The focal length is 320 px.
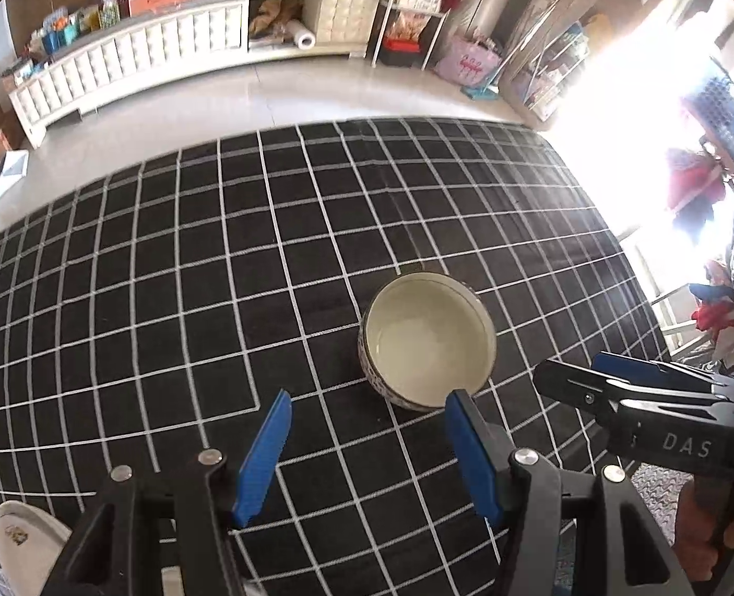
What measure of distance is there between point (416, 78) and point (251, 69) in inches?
31.37

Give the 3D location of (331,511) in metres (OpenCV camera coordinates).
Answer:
(-0.027, 0.164, 0.207)

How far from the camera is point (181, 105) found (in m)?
0.95

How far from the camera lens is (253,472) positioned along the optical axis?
0.08 metres

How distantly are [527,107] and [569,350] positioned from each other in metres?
1.88

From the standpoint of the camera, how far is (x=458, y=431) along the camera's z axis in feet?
0.33

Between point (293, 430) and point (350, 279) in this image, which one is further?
point (350, 279)

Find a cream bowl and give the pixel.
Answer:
[429, 341]

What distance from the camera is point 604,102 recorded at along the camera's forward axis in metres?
1.13

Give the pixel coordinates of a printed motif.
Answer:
(19,535)

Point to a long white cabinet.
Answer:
(153, 64)

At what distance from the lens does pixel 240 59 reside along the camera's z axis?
104.6 cm

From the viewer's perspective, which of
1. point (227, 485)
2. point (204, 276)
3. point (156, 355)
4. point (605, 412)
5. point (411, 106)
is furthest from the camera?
point (411, 106)

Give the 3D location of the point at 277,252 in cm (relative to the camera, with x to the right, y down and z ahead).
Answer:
(-8.3, -4.2, 28.7)

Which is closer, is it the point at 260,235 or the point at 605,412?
the point at 605,412

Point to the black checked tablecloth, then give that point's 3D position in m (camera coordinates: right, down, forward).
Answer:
[153, 299], at (-0.193, 0.000, 0.242)

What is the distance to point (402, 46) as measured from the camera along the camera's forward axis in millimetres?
1211

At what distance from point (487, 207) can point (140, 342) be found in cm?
40.6

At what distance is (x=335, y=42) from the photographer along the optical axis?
115.6 cm

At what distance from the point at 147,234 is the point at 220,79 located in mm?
1260

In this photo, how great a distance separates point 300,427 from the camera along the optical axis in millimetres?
230
